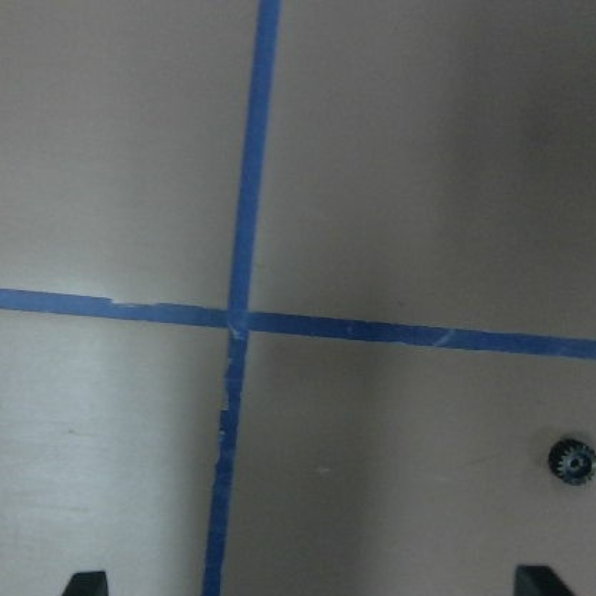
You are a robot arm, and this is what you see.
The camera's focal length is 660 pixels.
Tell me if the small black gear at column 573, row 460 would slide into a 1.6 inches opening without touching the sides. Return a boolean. True
